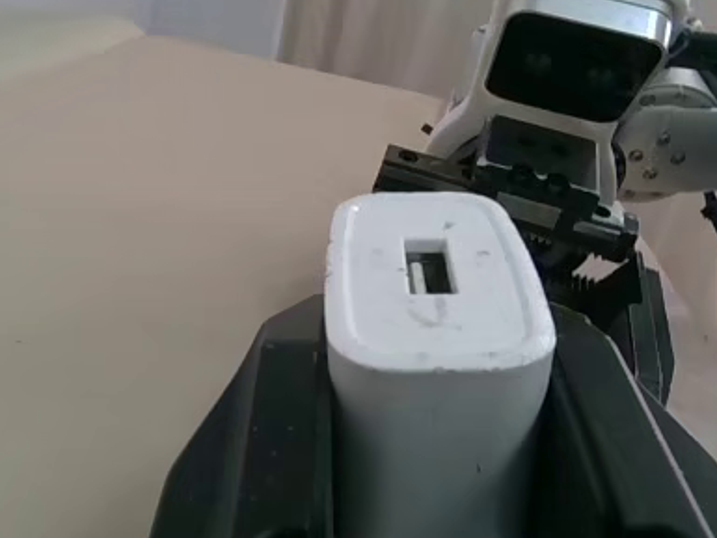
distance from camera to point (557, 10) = 18 cm
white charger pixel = (434, 414)
